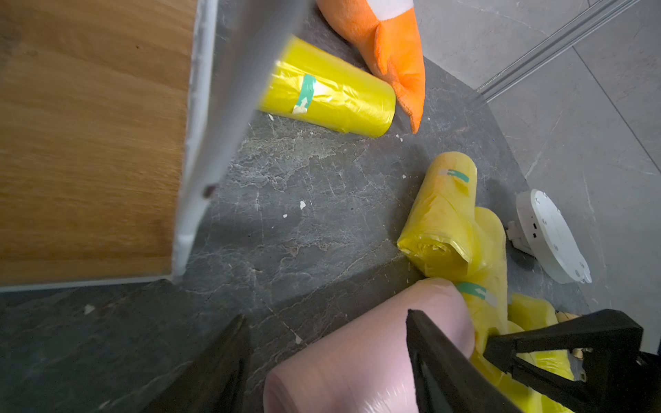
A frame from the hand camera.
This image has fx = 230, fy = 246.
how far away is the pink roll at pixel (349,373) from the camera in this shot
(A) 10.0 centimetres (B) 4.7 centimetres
(A) 10.0 centimetres

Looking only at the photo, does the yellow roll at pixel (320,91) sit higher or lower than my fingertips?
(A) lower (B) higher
(B) higher

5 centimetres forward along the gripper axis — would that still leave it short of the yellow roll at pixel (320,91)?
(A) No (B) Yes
(B) Yes

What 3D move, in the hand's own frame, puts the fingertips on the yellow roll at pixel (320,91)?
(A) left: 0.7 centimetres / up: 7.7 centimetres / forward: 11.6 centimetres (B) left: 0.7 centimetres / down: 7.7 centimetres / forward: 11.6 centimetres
(A) left: 0.7 centimetres / up: 7.7 centimetres / forward: 11.6 centimetres

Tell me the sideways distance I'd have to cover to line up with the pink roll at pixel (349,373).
right: 0.9 centimetres

